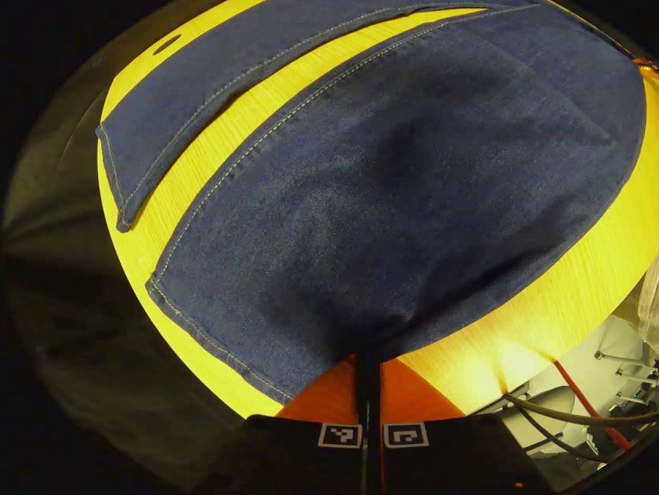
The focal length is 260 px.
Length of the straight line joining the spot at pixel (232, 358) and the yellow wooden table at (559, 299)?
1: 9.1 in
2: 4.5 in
1
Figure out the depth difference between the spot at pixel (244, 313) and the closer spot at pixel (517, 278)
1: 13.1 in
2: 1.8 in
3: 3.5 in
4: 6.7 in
2
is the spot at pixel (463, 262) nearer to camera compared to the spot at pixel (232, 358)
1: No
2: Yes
2
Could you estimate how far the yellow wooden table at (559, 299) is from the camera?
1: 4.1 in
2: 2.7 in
1
